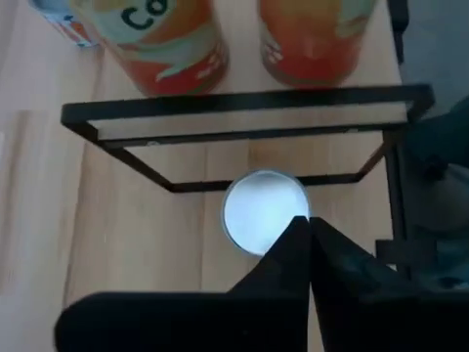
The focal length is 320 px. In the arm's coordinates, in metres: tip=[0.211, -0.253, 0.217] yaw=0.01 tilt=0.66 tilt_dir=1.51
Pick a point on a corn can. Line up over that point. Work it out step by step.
Corn can: pixel (312, 28)
Where the gripper would land: (281, 265)
Error right in the image ≈ 0.005 m
Error up in the image ≈ 0.097 m
Image right, in the arm's axes = (cos(yaw), sin(yaw)) = (cos(0.01), sin(0.01)) = (1.000, 0.010)
Image up, in the arm's axes = (-sin(yaw), cos(yaw)) = (-0.010, 1.000)
Move = error right · image right + error up · image up = 0.005 · (1.000, 0.010) + 0.097 · (-0.010, 1.000) = (0.004, 0.097) m
Target = tip + move = (0.211, -0.253) + (0.004, 0.097) = (0.215, -0.156) m
Length of the move = √(0.004² + 0.097²) = 0.097 m
Lined up already (within 0.02 m)? 0.097 ≥ 0.02, so no
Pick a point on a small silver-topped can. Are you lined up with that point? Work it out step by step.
Small silver-topped can: pixel (60, 14)
Where the gripper would land: (281, 265)
Error right in the image ≈ -0.239 m
Error up in the image ≈ 0.256 m
Image right, in the arm's axes = (cos(yaw), sin(yaw)) = (cos(0.01), sin(0.01)) = (1.000, 0.010)
Image up, in the arm's axes = (-sin(yaw), cos(yaw)) = (-0.010, 1.000)
Move = error right · image right + error up · image up = -0.239 · (1.000, 0.010) + 0.256 · (-0.010, 1.000) = (-0.242, 0.254) m
Target = tip + move = (0.211, -0.253) + (-0.242, 0.254) = (-0.031, 0.001) m
Length of the move = √((-0.242)² + 0.254²) = 0.351 m
Lined up (within 0.02 m)? 0.351 ≥ 0.02, so no
